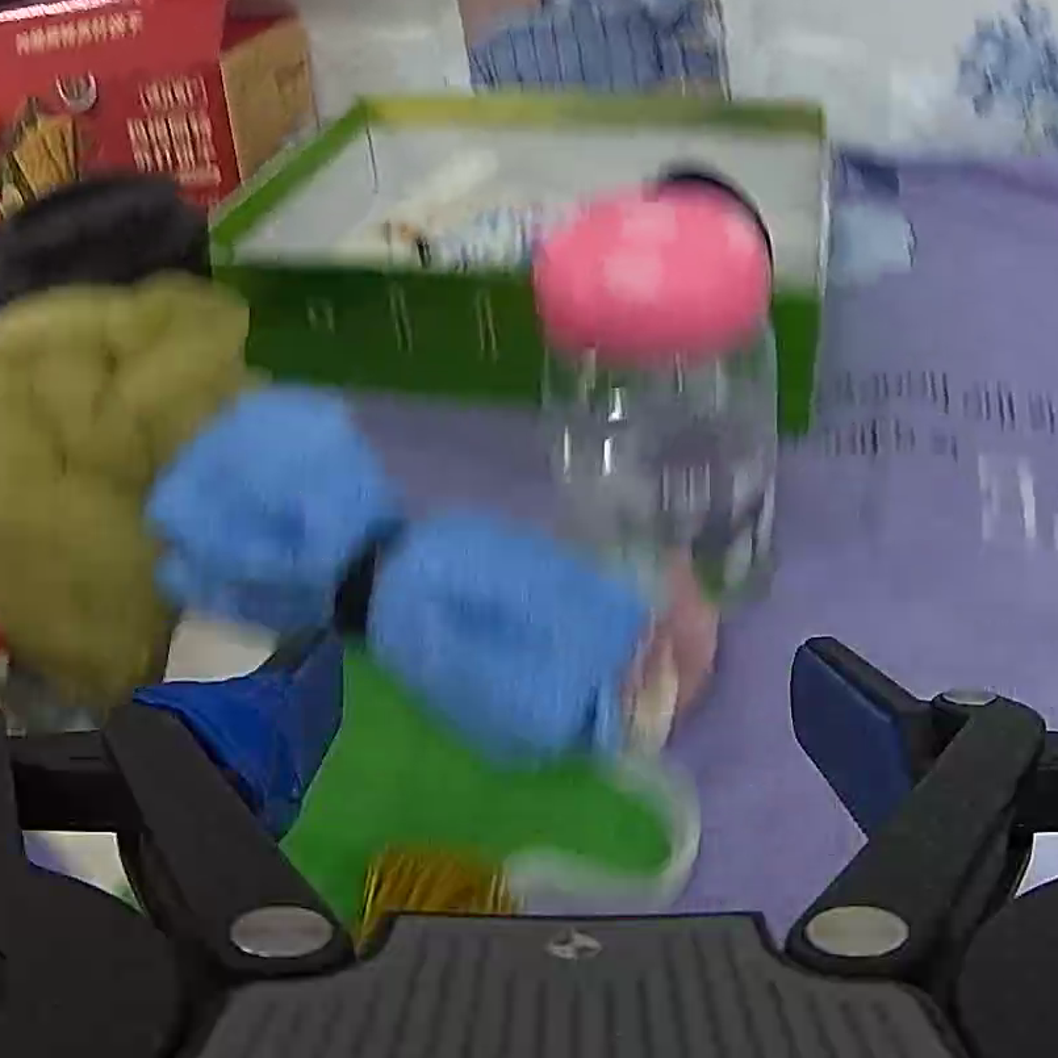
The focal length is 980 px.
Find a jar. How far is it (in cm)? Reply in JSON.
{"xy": [651, 283], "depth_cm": 24.8}
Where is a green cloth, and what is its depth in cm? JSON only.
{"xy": [402, 781], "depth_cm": 23.0}
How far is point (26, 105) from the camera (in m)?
0.554
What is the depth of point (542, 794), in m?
0.236
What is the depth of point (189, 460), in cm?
24.2
